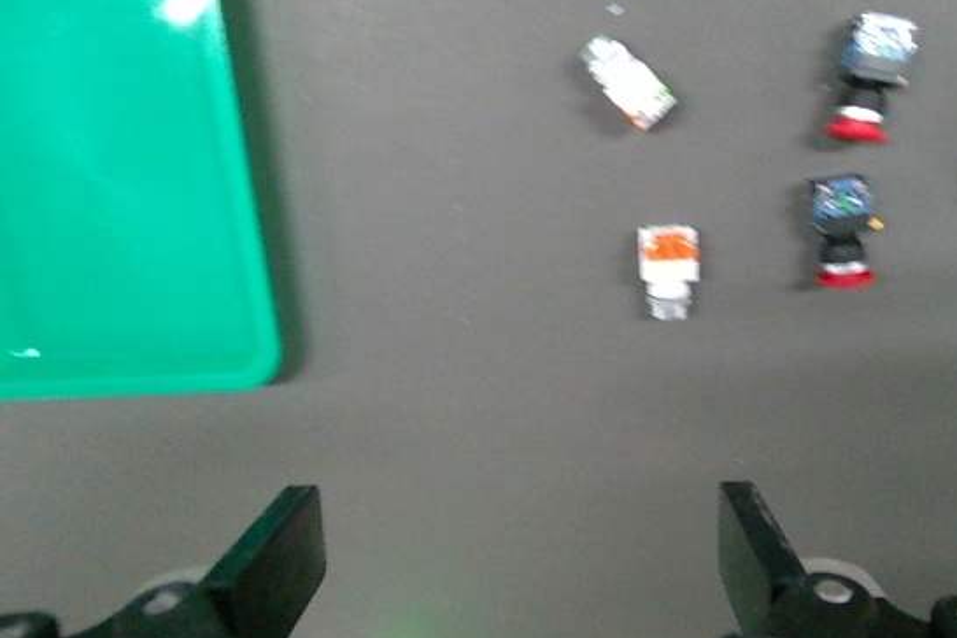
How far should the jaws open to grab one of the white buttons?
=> Around 3.2cm.
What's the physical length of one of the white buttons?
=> Around 6.8cm.
